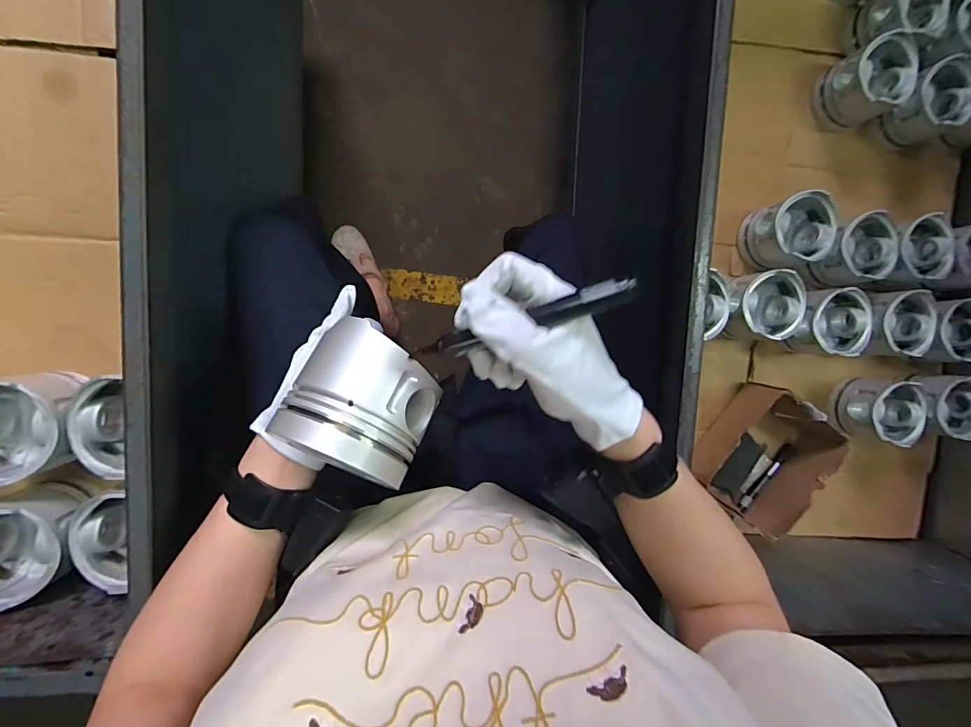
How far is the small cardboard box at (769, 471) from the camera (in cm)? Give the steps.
Opposite edges: (826, 415), (737, 526)
Real size ≈ 23.2 cm
Size in the image = √((826 − 737)² + (526 − 415)²) = 142 px
Focal length ≈ 430 px
Depth = focal length × real size / size in the image = 430 × 23.2 / 142 = 70.3 cm
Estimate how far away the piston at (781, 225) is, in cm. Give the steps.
Opposite edges: (740, 256), (836, 215)
Real size ≈ 16.7 cm
Size in the image = √((836 − 740)² + (256 − 215)²) = 104 px
Depth = focal length × real size / size in the image = 430 × 16.7 / 104 = 69.0 cm
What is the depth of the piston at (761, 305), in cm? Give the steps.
Opposite edges: (731, 305), (807, 305)
Real size ≈ 12.2 cm
Size in the image = 807 − 731 = 76 px
Depth = focal length × real size / size in the image = 430 × 12.2 / 76 = 69.0 cm
